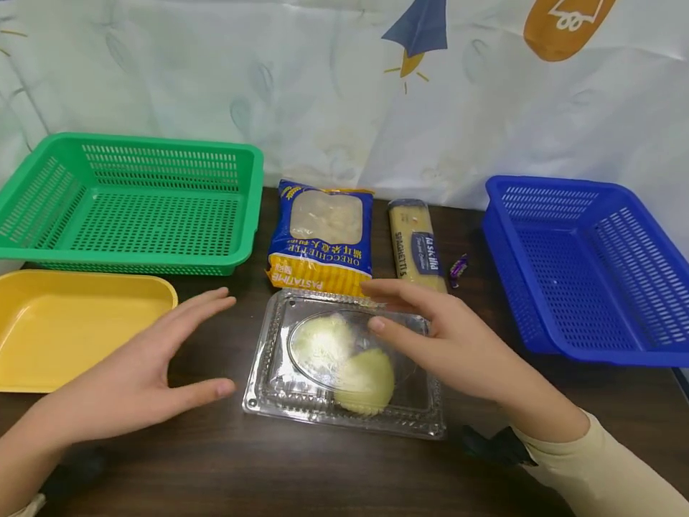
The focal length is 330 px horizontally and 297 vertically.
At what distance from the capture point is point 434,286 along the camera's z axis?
54.2cm

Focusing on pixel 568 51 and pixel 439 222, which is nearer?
pixel 568 51

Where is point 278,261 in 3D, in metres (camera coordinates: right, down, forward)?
(-0.100, 0.005, 0.492)

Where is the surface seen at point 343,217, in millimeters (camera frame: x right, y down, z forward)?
(-3, -79, 578)

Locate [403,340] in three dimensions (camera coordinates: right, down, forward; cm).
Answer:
(5.2, 8.0, 29.9)

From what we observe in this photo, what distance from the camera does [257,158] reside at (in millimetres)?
533

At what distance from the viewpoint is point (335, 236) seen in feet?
1.792

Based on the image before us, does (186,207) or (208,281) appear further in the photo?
(186,207)

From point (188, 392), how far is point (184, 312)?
0.078 m

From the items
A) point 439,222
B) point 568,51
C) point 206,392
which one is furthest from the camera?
point 439,222

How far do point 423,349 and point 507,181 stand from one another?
43.6 centimetres

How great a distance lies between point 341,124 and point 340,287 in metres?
0.301

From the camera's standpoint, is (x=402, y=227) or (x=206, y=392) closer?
(x=206, y=392)

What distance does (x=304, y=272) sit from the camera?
496mm

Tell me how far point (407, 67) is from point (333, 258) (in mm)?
301

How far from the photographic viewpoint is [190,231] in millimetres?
553

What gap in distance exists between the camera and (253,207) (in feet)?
1.553

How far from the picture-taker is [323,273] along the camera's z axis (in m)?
0.500

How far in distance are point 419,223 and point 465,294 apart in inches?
6.17

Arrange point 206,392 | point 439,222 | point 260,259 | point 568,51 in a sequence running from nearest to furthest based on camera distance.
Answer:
point 206,392 < point 568,51 < point 260,259 < point 439,222

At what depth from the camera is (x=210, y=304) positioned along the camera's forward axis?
0.320 meters

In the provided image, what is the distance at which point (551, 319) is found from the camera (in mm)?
449

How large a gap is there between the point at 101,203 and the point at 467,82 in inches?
24.88
